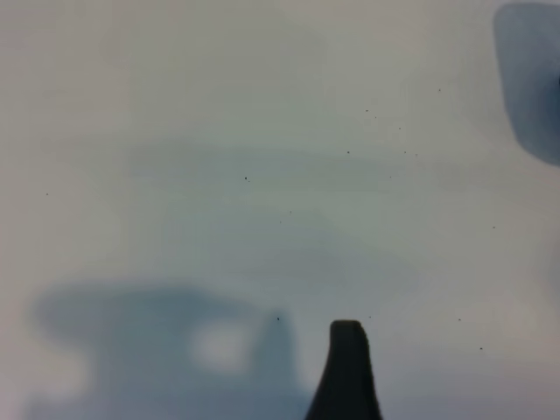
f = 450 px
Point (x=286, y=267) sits 286 millimetres from the camera.
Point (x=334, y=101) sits 354 millimetres from the camera.
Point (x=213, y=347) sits 260 millimetres from the camera.
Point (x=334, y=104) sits 352 millimetres from the camera.
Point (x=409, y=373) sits 266 millimetres from the camera.
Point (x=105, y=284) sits 268 millimetres from the camera.
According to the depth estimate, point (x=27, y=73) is 329 millimetres from the camera.
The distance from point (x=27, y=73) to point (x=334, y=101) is 227 millimetres.
